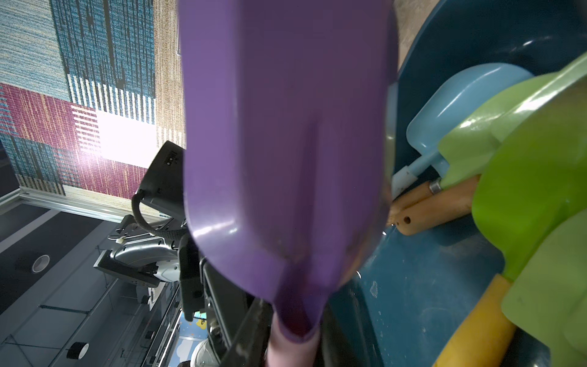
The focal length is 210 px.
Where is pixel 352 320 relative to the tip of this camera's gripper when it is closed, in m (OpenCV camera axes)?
(0.082, 0.121, 0.179)

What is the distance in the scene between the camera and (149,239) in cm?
29.5

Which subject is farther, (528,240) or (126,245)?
(126,245)

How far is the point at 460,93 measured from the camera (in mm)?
170

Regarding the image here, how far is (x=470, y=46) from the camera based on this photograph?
167mm

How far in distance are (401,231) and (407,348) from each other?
0.107 metres

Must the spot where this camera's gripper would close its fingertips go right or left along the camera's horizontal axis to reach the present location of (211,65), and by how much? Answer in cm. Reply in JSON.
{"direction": "left", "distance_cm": 1.9}

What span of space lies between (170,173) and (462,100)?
255mm

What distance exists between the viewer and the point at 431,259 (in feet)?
0.649

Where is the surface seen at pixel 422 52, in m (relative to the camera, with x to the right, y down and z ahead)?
(0.116, -0.106, 0.180)

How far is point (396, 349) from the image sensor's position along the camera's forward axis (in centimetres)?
21.7

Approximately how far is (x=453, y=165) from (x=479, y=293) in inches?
3.79

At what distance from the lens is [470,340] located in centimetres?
13.5

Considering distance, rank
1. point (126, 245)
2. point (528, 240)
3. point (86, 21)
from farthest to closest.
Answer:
1. point (86, 21)
2. point (126, 245)
3. point (528, 240)

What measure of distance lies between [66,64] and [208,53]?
2.497 ft

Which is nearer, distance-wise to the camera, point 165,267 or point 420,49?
point 420,49

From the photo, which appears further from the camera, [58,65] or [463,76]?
[58,65]

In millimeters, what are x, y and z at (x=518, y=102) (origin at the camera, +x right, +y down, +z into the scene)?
(150, -49, 134)

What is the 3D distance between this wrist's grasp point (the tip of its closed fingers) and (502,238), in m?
0.149

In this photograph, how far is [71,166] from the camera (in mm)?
650

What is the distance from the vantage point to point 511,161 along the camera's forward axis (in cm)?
13.2

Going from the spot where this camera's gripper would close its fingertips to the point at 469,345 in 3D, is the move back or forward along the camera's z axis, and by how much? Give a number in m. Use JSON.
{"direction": "forward", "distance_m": 0.040}

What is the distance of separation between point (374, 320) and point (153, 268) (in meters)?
0.367

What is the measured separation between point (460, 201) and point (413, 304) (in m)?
0.111

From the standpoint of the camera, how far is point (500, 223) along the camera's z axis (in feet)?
0.455

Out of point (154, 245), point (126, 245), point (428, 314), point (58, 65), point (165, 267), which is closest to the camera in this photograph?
point (428, 314)

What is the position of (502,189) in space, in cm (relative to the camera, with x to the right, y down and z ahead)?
(14.2, 0.4, 13.7)
